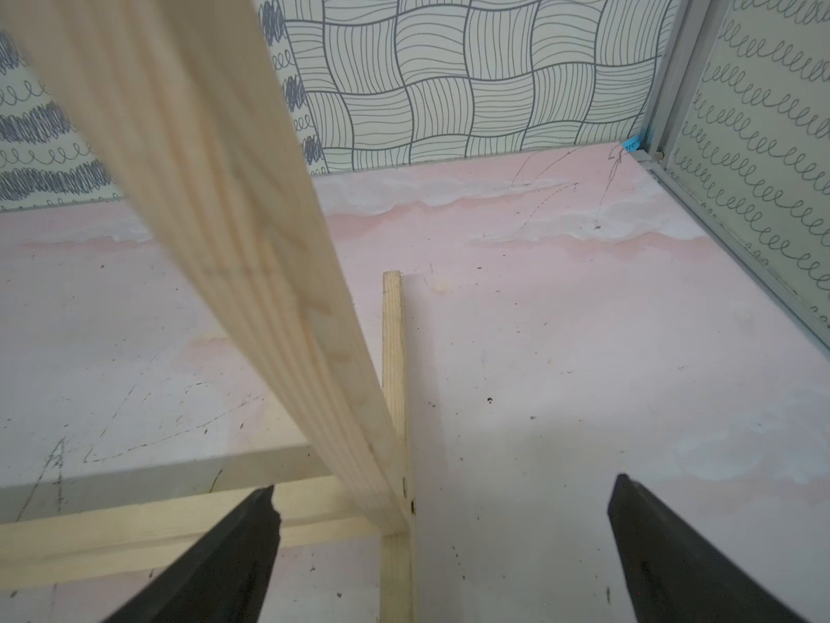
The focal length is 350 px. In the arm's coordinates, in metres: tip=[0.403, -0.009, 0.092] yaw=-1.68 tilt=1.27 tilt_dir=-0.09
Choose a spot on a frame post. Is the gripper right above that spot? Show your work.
Frame post: at (191, 189)
Spot straight below the gripper: (452, 570)
Error right in the image ≈ -0.023 m
Error up in the image ≈ 0.002 m
Image right, in the arm's axes = (cos(yaw), sin(yaw)) = (cos(-1.68), sin(-1.68)) = (-0.109, -0.994)
Image up, in the arm's axes = (-sin(yaw), cos(yaw)) = (0.994, -0.109)
Move = error right × image right + error up × image up = -0.023 × (-0.109, -0.994) + 0.002 × (0.994, -0.109) = (0.004, 0.023) m
New position = tip + move = (0.403, -0.009) + (0.004, 0.023) = (0.407, 0.014) m
Length of the move = √(0.004² + 0.023²) = 0.023 m
Lined up (within 0.02 m)? 0.023 ≥ 0.02, so no
